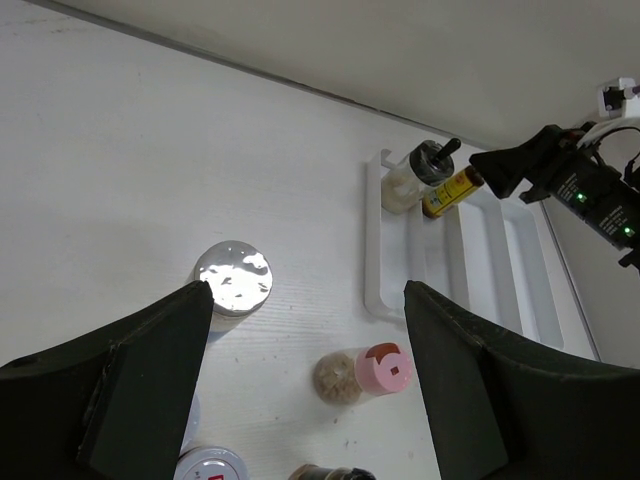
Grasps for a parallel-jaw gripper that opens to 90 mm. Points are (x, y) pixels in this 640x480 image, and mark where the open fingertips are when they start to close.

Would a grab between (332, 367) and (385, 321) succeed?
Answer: No

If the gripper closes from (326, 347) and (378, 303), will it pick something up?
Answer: No

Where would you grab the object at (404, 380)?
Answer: [[368, 337], [380, 406]]

